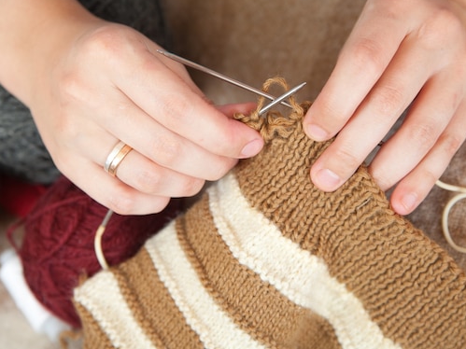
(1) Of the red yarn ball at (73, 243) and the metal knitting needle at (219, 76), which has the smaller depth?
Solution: Going with the metal knitting needle.
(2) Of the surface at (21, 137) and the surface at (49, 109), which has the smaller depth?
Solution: Going with the surface at (49, 109).
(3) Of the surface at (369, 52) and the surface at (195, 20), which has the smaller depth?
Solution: Going with the surface at (369, 52).
